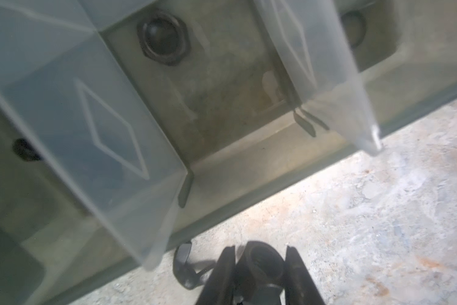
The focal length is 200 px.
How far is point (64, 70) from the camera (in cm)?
5.9
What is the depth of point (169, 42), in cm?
8.2
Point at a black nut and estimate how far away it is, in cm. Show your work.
Pixel: (163, 36)
Opposite edges: (153, 59), (173, 16)
Size in the image = sqrt((173 - 153)**2 + (59 - 16)**2) = 47 px
Physical size ~ 1.8 cm
Depth = focal length * physical size / size in the image = 200 * 1.8 / 47 = 7.7 cm
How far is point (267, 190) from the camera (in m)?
0.07
